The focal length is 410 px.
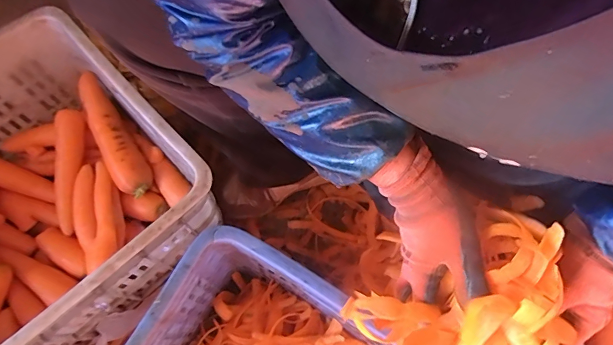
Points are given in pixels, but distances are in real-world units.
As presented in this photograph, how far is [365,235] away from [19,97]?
615mm

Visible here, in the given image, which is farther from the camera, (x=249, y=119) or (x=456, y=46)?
(x=249, y=119)

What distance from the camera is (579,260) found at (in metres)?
0.325

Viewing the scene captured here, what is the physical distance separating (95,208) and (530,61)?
60.1 centimetres

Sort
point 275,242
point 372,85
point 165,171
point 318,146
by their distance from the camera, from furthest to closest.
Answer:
point 275,242, point 165,171, point 318,146, point 372,85

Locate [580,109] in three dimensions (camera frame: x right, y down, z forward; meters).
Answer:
(0.115, -0.026, 0.174)

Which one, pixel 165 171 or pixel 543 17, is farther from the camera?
pixel 165 171

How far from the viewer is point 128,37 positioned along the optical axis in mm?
376

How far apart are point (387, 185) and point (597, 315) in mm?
199

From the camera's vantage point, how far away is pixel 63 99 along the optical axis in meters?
0.721

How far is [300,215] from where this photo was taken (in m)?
0.774

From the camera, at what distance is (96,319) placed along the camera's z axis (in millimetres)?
537

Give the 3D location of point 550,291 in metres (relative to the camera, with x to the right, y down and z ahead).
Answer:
(0.184, 0.090, 0.306)

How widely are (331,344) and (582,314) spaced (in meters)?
0.319

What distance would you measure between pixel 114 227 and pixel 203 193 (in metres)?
0.218

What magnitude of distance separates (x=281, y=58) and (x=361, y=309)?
0.210 metres

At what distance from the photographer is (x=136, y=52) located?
38.8 centimetres

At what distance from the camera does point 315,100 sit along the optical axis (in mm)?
298

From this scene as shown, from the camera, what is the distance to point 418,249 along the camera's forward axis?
1.105 ft

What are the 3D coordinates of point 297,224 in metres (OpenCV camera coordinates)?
(-0.017, 0.099, 0.766)

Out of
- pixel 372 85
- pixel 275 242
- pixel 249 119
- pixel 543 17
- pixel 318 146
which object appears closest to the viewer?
pixel 543 17

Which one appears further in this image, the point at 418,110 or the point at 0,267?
the point at 0,267

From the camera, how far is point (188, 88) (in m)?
0.436
